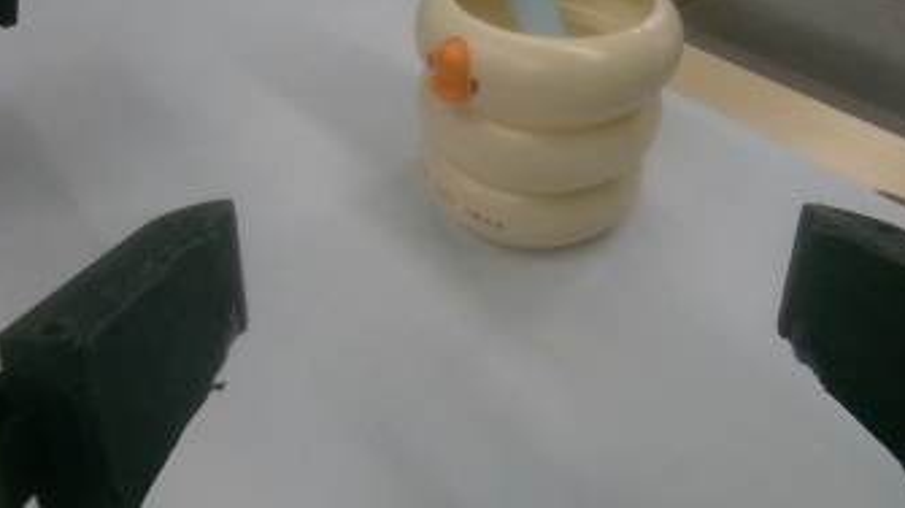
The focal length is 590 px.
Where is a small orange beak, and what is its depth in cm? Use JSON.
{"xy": [452, 68], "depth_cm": 20.0}
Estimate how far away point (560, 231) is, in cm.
23.9
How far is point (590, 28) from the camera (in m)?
0.27
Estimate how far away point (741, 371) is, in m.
0.21
